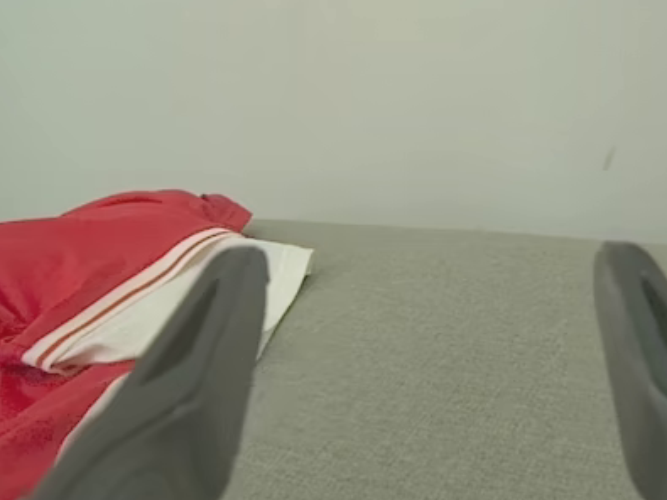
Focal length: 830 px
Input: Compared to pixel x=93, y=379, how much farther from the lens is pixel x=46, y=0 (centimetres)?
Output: 45.4
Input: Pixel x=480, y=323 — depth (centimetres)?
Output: 40.4
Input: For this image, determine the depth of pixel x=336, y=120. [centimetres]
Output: 71.2
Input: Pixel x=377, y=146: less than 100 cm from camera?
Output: Yes
